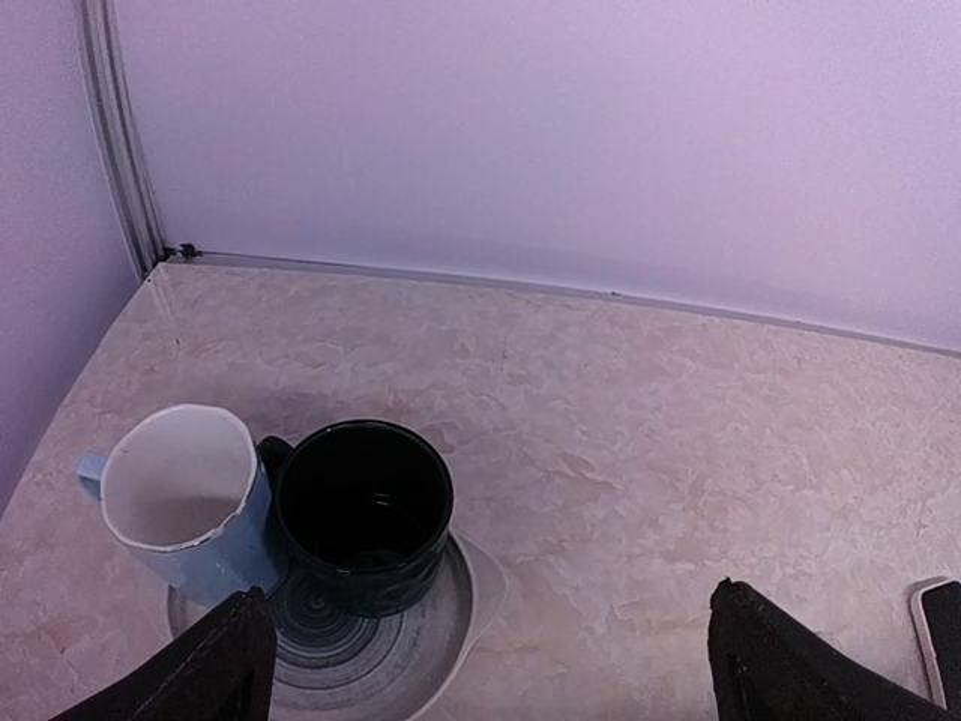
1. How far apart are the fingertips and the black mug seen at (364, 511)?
231 mm
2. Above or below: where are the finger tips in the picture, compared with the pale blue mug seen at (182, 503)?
below
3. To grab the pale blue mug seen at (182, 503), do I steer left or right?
left
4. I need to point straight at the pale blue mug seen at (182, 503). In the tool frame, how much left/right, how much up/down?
left 165 mm, down 95 mm
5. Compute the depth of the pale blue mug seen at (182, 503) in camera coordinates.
253 mm
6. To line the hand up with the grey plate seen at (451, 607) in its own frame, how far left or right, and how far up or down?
left 19 mm, down 173 mm
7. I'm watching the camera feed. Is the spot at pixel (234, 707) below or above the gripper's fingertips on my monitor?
below
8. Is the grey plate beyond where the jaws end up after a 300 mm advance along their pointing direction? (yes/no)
no
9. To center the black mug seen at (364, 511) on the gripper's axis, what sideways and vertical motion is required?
left 72 mm, down 131 mm
